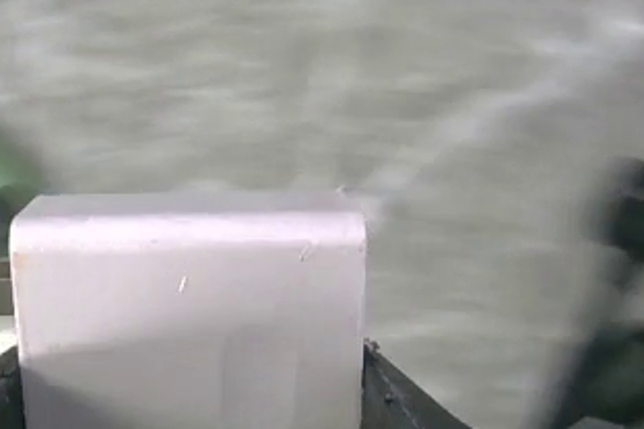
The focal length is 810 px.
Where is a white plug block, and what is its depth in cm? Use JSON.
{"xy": [192, 322], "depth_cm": 12.7}
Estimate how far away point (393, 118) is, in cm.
37.9
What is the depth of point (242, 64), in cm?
40.5
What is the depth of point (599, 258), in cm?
34.3
